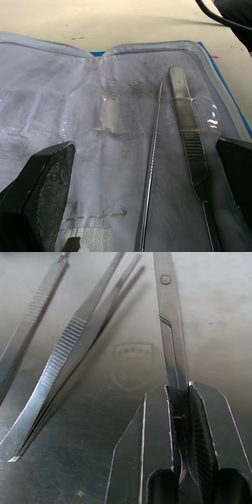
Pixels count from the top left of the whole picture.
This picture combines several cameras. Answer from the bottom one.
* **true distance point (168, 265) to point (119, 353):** 5 cm
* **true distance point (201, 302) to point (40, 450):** 10 cm
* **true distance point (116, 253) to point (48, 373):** 8 cm
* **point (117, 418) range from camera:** 11 cm
